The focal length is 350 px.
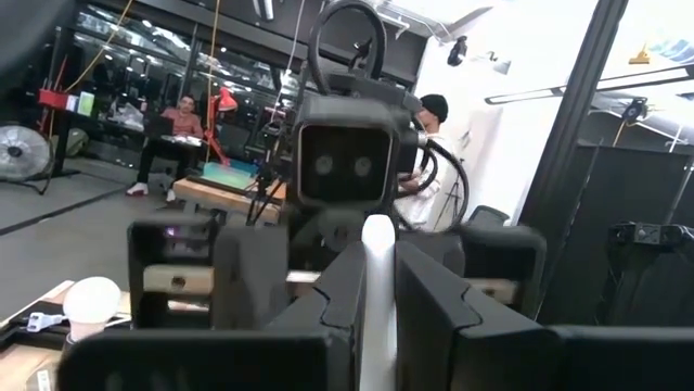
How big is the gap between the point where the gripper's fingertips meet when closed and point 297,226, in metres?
0.069

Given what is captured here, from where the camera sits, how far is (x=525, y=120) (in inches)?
145.76

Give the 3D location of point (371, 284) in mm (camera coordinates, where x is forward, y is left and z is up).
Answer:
(97, -6, -24)

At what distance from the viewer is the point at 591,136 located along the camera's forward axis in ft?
13.850

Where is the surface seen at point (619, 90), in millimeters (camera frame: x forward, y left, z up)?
(2719, -2117, 845)

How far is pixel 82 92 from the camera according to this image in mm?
3406

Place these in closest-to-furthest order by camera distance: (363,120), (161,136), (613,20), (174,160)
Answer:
1. (363,120)
2. (613,20)
3. (161,136)
4. (174,160)

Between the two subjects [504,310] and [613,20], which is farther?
[613,20]

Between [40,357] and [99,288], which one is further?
[40,357]

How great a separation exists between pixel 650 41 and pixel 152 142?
13.953 feet

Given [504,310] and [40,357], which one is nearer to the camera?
[504,310]

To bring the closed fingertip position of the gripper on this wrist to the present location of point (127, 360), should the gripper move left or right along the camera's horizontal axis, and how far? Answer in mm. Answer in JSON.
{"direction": "left", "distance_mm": 33}

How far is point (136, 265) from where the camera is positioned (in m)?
0.153

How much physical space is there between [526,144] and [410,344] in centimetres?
401.8

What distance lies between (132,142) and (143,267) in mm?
4689

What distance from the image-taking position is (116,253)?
2.547 metres

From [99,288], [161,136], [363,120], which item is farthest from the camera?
[161,136]

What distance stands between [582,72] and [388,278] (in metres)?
0.622

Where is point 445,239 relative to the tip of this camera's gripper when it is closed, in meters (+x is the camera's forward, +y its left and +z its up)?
(0.042, -0.031, 0.002)

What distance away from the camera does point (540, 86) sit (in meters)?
3.451

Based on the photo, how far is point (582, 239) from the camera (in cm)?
229.3

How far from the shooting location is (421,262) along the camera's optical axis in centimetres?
8.9

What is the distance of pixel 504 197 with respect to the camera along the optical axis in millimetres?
3726

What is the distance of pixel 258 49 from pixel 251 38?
0.150 m

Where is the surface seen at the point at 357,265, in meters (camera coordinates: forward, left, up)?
(0.087, -0.002, -0.016)

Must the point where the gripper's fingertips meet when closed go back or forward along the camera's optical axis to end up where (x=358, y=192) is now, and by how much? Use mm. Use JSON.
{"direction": "forward", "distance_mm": 66}

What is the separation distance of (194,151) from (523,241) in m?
3.928
